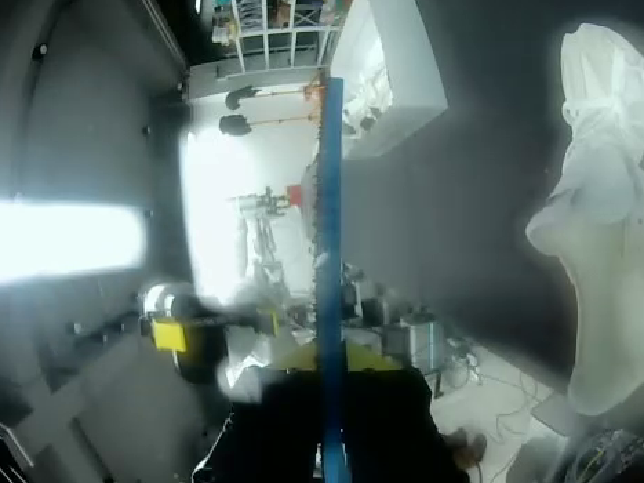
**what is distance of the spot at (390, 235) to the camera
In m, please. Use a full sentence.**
The distance from the camera to the spot at (390, 235) is 0.779 m.

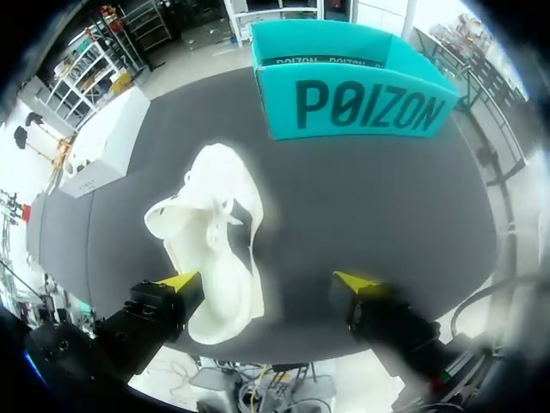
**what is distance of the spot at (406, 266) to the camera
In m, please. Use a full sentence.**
The distance from the camera to the spot at (406, 266) is 0.228 m.

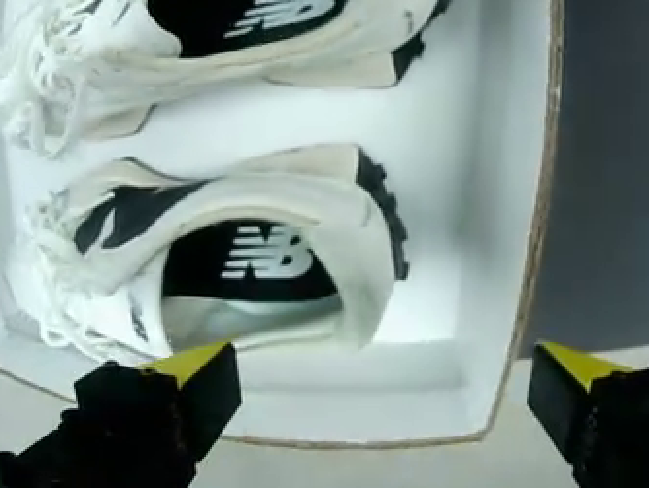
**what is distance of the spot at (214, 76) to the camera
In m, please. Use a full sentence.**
The distance from the camera to the spot at (214, 76) is 0.141 m.

